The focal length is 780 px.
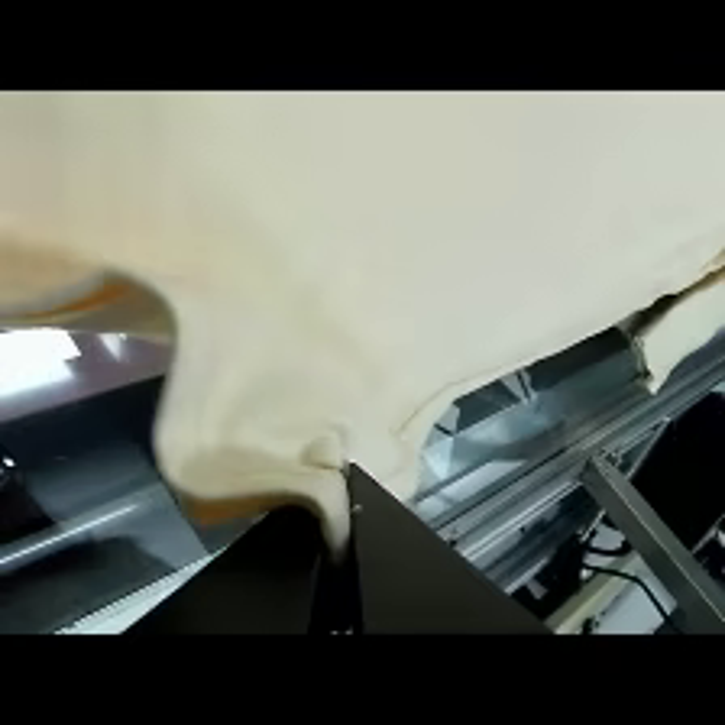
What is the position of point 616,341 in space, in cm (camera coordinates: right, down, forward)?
(15.3, -1.9, 42.7)

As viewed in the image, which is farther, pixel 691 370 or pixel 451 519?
pixel 691 370

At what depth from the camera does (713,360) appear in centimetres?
67.4

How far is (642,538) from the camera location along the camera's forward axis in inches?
18.53

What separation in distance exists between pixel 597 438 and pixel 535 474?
0.246 feet

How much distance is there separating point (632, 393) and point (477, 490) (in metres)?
0.168

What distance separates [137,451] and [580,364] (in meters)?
0.274

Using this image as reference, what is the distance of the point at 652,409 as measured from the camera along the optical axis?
58.5cm

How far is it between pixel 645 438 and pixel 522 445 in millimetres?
211

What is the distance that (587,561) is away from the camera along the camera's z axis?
2.373 ft

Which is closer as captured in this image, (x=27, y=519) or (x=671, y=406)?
(x=27, y=519)

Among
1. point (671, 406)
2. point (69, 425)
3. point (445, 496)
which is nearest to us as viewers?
point (69, 425)

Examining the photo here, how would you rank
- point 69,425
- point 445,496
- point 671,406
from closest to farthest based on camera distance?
point 69,425
point 445,496
point 671,406

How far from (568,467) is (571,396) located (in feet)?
0.290

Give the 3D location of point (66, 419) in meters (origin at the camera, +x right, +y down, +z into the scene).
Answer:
(-0.063, 0.010, 0.182)

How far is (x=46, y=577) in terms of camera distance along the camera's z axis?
0.213 metres

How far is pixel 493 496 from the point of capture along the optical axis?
0.450 meters

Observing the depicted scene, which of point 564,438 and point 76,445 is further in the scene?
point 564,438

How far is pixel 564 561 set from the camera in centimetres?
67.8

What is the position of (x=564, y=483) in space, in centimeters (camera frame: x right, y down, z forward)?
(14.7, 7.0, 50.2)

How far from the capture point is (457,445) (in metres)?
0.358

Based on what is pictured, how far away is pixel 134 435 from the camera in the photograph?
20.0 cm

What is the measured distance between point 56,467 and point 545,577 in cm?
56.5
